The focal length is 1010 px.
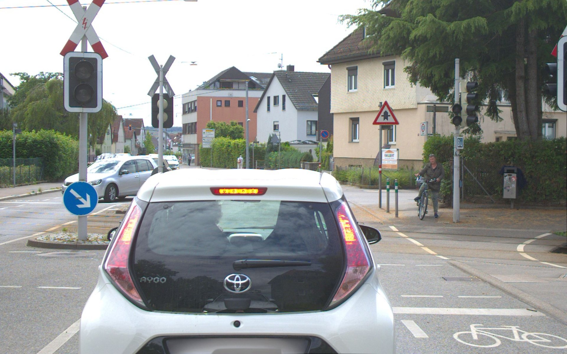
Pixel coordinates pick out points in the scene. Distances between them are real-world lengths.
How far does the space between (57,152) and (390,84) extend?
1831cm

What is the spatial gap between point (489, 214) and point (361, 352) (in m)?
22.7

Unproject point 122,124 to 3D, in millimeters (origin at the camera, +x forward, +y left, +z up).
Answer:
(73028, 11497, 3541)

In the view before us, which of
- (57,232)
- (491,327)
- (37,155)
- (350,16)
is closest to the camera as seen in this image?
(491,327)

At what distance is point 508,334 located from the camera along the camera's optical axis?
9162 millimetres

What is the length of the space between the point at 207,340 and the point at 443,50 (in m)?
21.5

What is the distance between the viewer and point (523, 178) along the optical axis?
27521 mm

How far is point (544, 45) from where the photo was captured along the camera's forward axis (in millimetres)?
27754

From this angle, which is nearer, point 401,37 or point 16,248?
point 16,248

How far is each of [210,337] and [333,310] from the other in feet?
2.04

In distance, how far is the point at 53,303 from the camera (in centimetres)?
1071

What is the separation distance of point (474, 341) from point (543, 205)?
64.6 ft

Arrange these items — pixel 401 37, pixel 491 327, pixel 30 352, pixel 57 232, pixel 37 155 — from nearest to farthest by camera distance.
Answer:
1. pixel 30 352
2. pixel 491 327
3. pixel 57 232
4. pixel 401 37
5. pixel 37 155

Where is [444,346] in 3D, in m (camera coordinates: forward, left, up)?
(8.56, -1.38, -1.46)

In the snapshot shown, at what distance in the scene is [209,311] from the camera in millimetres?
4937

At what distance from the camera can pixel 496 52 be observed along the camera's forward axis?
26073 mm

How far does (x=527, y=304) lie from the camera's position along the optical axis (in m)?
11.4

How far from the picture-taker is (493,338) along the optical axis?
29.6 ft

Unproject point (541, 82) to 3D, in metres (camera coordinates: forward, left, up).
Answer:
(28.07, -7.22, 2.51)

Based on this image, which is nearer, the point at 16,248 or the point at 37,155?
the point at 16,248

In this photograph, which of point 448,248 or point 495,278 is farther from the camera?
point 448,248

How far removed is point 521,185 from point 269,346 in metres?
23.6

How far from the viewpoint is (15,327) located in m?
9.08
